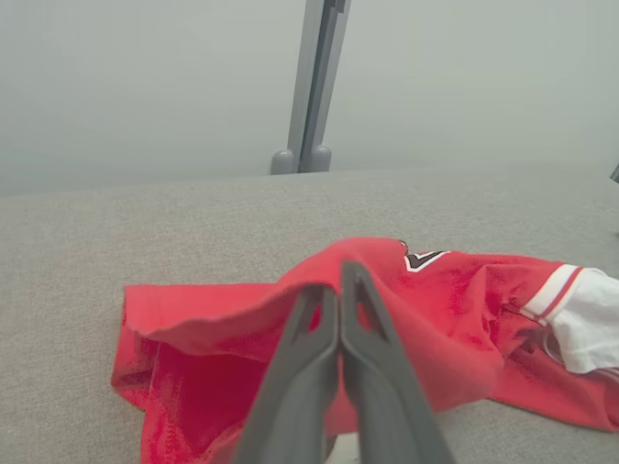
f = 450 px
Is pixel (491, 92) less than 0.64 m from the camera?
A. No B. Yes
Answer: A.
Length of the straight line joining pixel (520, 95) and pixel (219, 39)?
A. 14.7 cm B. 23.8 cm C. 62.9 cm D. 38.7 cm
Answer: C.
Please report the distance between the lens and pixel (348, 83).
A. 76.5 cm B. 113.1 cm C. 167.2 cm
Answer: A.
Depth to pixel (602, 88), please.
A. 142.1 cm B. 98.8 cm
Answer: B.
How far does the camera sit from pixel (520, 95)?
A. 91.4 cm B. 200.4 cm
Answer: A.
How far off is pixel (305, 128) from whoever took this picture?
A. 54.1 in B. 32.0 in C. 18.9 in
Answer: B.
